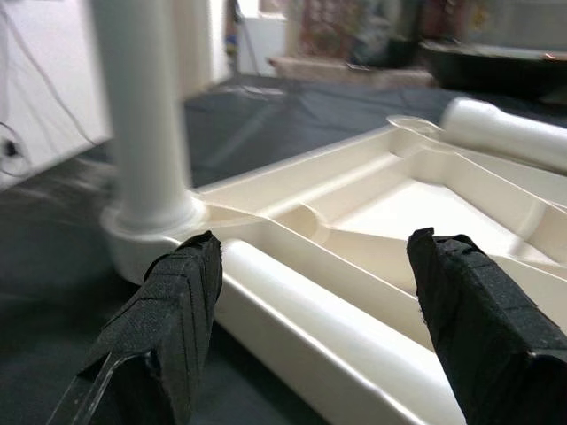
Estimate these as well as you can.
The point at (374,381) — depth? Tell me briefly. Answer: The distance from the camera to the point at (374,381) is 117 millimeters.
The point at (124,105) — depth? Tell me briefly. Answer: The distance from the camera to the point at (124,105) is 149 millimeters.
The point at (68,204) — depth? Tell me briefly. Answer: The distance from the camera to the point at (68,204) is 274 millimeters.
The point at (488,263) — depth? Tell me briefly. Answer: The distance from the camera to the point at (488,263) is 78 millimeters.
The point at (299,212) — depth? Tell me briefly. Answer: The distance from the camera to the point at (299,212) is 228 millimeters.
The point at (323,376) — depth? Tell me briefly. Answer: The distance from the camera to the point at (323,376) is 129 millimeters.
